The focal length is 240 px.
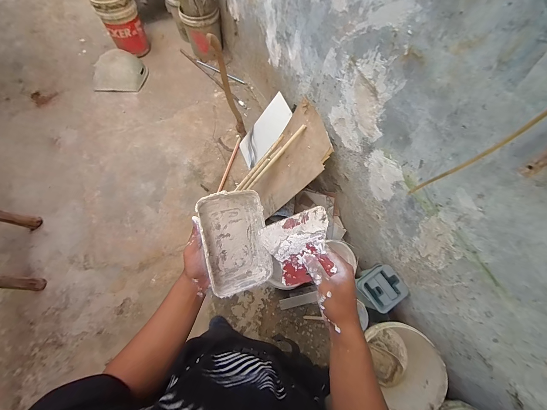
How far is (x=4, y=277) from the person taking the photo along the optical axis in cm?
125.6

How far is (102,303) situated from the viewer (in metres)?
1.410

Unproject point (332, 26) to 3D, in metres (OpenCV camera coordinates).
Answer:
(0.224, -0.679, 0.918)

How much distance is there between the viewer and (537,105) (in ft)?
1.536

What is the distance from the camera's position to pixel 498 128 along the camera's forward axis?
1.792 feet

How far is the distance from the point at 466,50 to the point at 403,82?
18.6cm

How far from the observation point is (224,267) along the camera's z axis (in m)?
0.437

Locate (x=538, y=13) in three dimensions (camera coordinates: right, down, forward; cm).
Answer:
(46.4, -33.6, 42.2)

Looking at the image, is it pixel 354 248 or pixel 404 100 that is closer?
pixel 404 100

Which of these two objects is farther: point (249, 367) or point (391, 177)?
point (391, 177)

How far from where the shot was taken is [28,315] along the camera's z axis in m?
1.381

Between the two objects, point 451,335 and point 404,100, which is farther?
point 451,335

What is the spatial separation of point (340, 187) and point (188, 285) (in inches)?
42.36

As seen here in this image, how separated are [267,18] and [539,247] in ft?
5.136

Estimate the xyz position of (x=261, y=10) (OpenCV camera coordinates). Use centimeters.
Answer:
(-7.0, -114.0, 141.2)

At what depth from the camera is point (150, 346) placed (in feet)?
1.285

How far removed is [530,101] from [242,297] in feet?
4.623

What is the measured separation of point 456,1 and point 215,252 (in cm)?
73.6

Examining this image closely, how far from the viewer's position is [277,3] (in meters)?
1.231

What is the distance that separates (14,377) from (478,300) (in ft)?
7.204

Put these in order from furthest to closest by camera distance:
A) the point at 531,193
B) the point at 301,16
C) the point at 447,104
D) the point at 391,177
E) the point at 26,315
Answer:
the point at 26,315
the point at 301,16
the point at 391,177
the point at 447,104
the point at 531,193

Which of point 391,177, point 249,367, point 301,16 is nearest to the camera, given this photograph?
point 249,367

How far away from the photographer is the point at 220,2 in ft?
6.816
